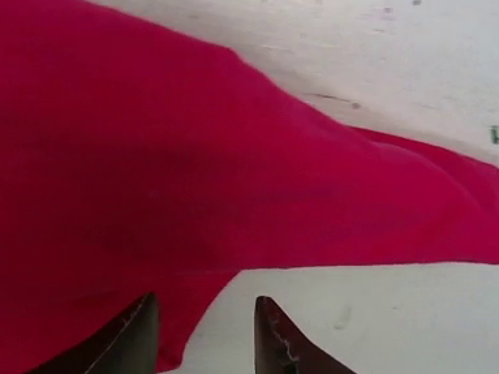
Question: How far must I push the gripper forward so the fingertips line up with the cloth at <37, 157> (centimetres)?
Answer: That'd be 5 cm.

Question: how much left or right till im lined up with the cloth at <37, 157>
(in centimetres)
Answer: I'd say 6 cm left.

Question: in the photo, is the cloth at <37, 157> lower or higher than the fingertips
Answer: The cloth at <37, 157> is higher in the photo.

